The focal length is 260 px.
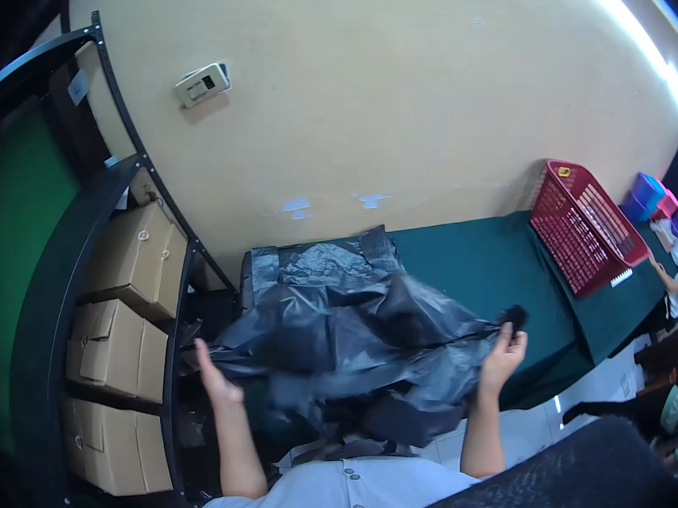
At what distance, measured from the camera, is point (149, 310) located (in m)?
0.53

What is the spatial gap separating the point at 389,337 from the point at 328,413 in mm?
157

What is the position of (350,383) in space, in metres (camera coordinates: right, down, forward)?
(0.015, 0.181, 0.330)

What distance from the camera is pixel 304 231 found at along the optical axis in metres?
0.93

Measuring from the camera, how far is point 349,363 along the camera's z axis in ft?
1.12

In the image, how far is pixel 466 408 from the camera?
33.8 centimetres

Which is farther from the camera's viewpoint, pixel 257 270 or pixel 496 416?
pixel 257 270

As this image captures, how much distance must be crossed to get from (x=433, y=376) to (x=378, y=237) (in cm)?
66.4

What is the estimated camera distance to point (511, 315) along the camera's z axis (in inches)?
13.84

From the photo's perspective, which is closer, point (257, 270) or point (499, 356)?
point (499, 356)

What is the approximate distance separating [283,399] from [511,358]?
0.36 metres

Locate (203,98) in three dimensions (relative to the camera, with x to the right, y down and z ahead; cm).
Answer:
(-32.4, -36.5, 47.0)

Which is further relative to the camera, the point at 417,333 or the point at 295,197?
the point at 295,197

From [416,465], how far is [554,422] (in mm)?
2491

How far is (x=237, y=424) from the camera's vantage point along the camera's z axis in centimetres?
33.2

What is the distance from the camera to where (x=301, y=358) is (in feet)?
1.14

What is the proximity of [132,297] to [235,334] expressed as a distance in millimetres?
343

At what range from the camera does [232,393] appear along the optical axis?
1.144 feet

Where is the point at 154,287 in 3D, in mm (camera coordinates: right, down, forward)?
(-510, 88, 579)

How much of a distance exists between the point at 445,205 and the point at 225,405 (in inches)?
35.82

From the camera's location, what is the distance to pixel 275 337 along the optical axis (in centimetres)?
35.0
